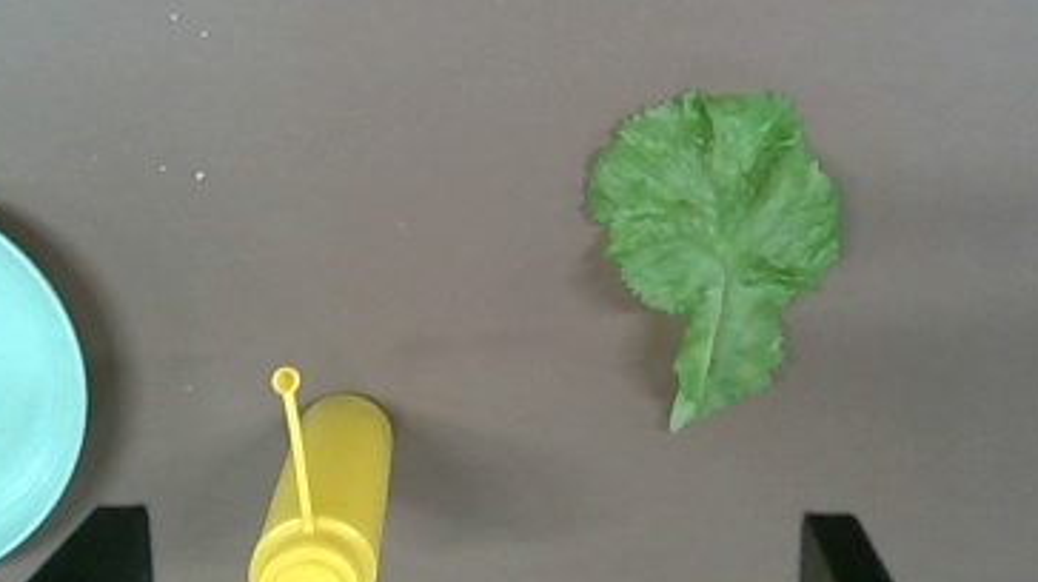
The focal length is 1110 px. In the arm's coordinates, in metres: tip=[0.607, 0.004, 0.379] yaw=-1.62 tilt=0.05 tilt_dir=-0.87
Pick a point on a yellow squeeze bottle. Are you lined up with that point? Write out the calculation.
Yellow squeeze bottle: at (315, 557)
Going straight down, the gripper lands at: (505, 191)
Offset right in the image ≈ -0.071 m
Offset up in the image ≈ -0.114 m
Image right, in the arm's axes = (cos(yaw), sin(yaw)) = (cos(-1.62), sin(-1.62)) = (-0.049, -0.999)
Image up, in the arm's axes = (-sin(yaw), cos(yaw)) = (0.999, -0.049)
Move = offset right * image right + offset up * image up = -0.071 * (-0.049, -0.999) + (-0.114) * (0.999, -0.049) = (-0.110, 0.077) m
Goal = tip + move = (0.607, 0.004) + (-0.110, 0.077) = (0.497, 0.081) m
Length of the move = sqrt((-0.110)^2 + 0.077^2) = 0.134 m
Lined up (within 0.02 m)? 0.134 >= 0.02, so no
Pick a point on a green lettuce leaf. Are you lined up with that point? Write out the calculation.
Green lettuce leaf: at (714, 201)
Going straight down, the gripper lands at: (505, 191)
Offset right in the image ≈ 0.101 m
Offset up in the image ≈ -0.005 m
Image right, in the arm's axes = (cos(yaw), sin(yaw)) = (cos(-1.62), sin(-1.62)) = (-0.049, -0.999)
Image up, in the arm's axes = (-sin(yaw), cos(yaw)) = (0.999, -0.049)
Move = offset right * image right + offset up * image up = 0.101 * (-0.049, -0.999) + (-0.005) * (0.999, -0.049) = (-0.010, -0.101) m
Goal = tip + move = (0.607, 0.004) + (-0.010, -0.101) = (0.597, -0.097) m
Length of the move = sqrt((-0.010)^2 + (-0.101)^2) = 0.101 m
Lined up (within 0.02 m)? 0.101 >= 0.02, so no
